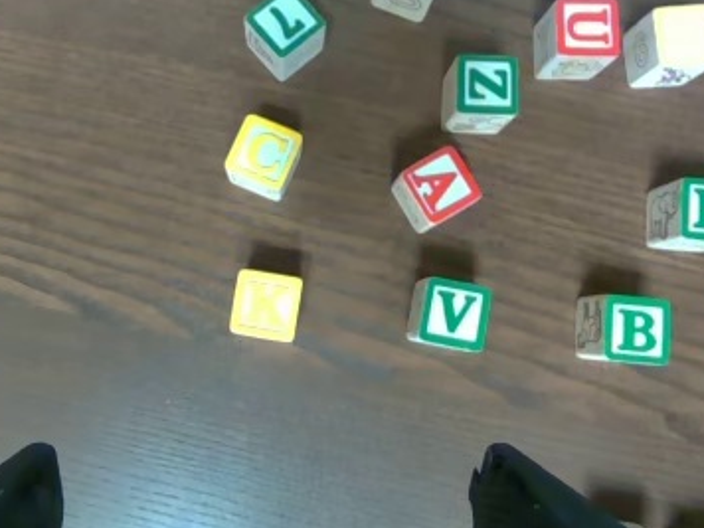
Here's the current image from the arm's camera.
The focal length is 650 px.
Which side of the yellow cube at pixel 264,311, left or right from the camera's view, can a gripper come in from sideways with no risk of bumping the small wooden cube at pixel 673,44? left
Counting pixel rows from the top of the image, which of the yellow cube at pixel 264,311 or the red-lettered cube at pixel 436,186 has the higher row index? the yellow cube
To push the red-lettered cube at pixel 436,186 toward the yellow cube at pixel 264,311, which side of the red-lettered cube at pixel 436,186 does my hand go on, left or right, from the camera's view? right
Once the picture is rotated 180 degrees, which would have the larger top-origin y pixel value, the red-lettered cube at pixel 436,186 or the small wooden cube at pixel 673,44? the small wooden cube
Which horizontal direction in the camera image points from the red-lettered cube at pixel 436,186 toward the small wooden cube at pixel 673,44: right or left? right
